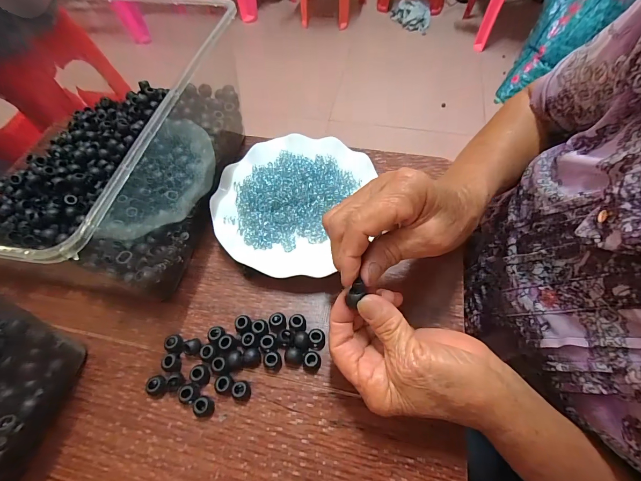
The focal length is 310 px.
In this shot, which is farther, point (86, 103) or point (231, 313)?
point (86, 103)

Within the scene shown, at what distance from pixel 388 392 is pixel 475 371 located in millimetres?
54

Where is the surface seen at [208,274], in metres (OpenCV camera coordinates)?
(-0.117, 0.035, 0.321)

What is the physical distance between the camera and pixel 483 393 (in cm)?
18.0

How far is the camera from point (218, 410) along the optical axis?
255 millimetres

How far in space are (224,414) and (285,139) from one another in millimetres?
297

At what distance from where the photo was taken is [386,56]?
1629 millimetres

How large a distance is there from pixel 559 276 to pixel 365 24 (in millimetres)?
1857

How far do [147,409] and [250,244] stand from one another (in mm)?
167

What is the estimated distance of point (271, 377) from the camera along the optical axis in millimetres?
267

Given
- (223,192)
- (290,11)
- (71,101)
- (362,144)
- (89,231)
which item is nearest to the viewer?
(89,231)

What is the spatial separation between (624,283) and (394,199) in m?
0.15

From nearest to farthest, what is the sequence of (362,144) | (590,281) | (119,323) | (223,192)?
(590,281)
(119,323)
(223,192)
(362,144)

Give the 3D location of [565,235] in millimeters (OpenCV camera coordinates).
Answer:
(178, -3, 223)

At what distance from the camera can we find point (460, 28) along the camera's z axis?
1.58 meters

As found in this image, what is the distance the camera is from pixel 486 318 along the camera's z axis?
0.32 m

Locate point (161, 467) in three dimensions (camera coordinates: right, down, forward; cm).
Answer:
(-12.3, 17.6, 23.8)

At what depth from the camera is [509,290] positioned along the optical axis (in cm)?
26.5

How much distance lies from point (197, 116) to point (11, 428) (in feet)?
1.06

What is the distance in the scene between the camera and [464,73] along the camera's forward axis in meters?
1.47

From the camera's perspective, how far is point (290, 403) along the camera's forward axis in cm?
25.5

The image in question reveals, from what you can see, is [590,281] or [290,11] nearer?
[590,281]

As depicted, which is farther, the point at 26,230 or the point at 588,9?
the point at 588,9
